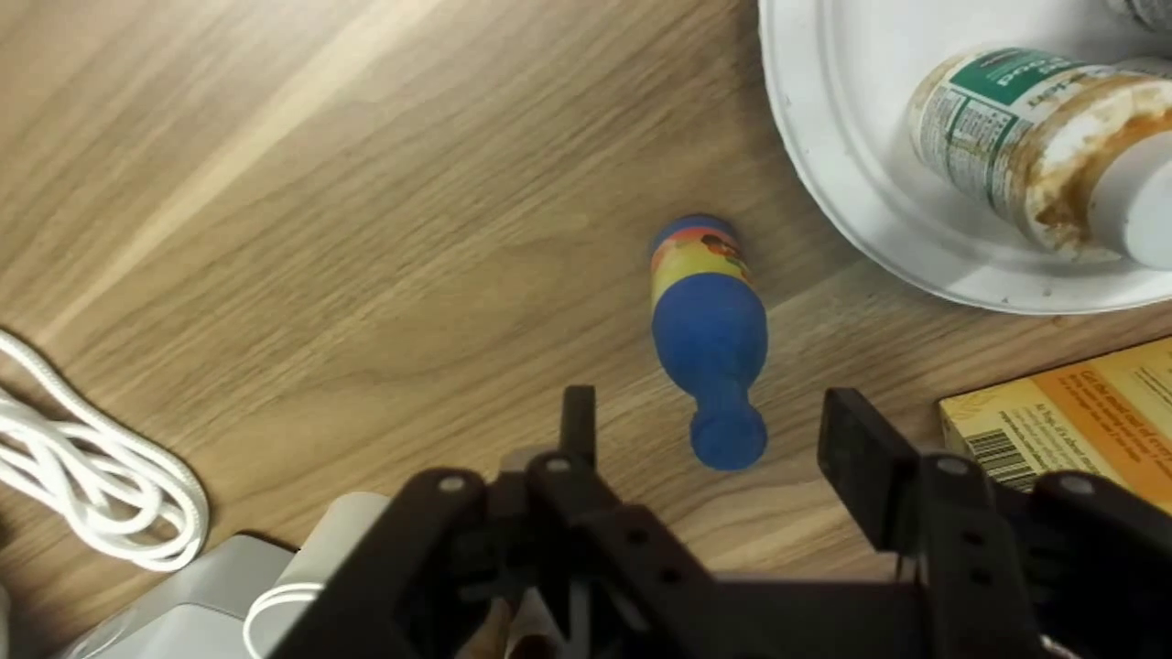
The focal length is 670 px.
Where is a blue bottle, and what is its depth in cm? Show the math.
Pixel: (708, 333)
Edges: (654, 344), (767, 341)
Size in pixels = sqrt((767 - 654)^2 + (344 - 341)^2) = 113 px
True size ≈ 3.0 cm
Distance = focal length * true size / size in pixels = 670 * 3.0 / 113 = 17.8 cm
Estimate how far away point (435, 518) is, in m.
0.106
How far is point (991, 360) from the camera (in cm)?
25.9
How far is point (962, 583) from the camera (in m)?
0.086
